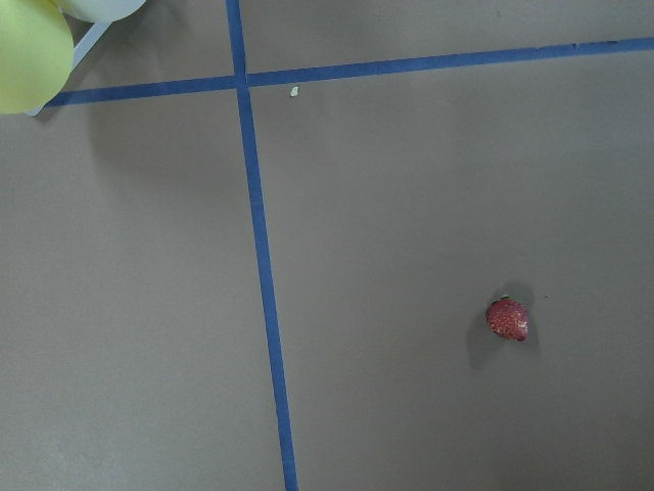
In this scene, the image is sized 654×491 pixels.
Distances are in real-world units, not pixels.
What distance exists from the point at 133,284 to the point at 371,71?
0.805 ft

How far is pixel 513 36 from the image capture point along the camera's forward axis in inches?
14.72

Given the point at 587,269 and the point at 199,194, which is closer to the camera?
the point at 199,194

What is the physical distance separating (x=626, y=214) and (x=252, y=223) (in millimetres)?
303

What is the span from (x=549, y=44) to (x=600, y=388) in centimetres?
28.3

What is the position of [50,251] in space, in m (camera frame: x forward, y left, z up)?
(0.357, 0.208, -0.002)

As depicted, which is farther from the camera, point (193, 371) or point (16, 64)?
point (193, 371)

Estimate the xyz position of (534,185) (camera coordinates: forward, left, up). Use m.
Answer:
(0.381, -0.166, 0.050)

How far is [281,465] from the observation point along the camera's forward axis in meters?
0.378

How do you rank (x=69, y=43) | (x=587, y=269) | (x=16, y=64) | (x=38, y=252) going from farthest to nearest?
1. (x=587, y=269)
2. (x=38, y=252)
3. (x=69, y=43)
4. (x=16, y=64)

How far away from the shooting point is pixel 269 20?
0.360m

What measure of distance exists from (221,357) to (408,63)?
27.0 centimetres

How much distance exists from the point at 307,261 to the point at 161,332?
0.124 m

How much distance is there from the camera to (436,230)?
37.7 centimetres

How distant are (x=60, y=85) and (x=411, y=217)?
253 mm

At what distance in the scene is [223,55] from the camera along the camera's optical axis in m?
0.358

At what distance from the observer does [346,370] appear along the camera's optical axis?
1.241 feet

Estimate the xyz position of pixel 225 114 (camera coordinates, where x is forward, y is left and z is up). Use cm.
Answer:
(36.1, 7.8, 10.2)

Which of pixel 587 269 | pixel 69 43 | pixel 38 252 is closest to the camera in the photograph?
pixel 69 43

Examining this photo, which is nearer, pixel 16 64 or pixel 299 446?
pixel 16 64

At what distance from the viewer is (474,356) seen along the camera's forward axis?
0.385 m

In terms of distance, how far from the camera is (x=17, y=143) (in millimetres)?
351

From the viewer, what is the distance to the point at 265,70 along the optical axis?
0.361 metres
